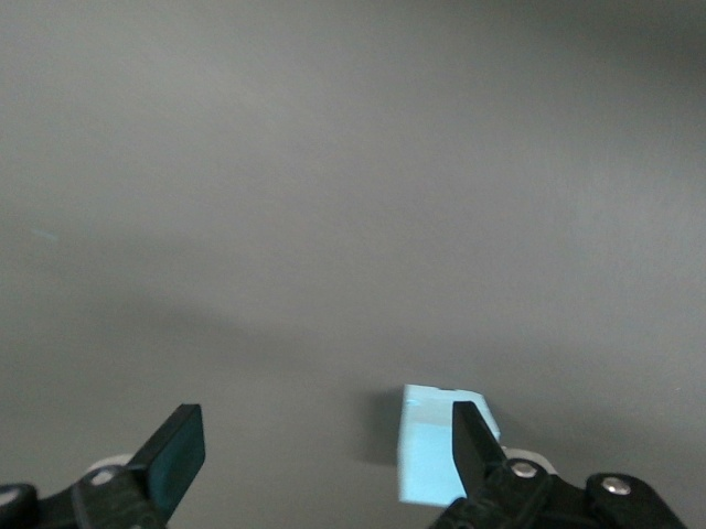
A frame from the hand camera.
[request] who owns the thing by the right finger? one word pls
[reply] Unknown
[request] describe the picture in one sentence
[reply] A wrist-camera view of a plain grey surface, with two black gripper fingers at the bottom edge and a light blue block partly hidden behind the right one.
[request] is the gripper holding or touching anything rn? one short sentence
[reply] The jaws are open with nothing held between them, though I can't tell if the right finger is touching the light blue block next to it.
[request] Where along the depth axis is the surface at 473,287, counting from the camera? Answer in a sentence.
[reply] Measured from the camera, the surface at 473,287 is 32.5 centimeters away.
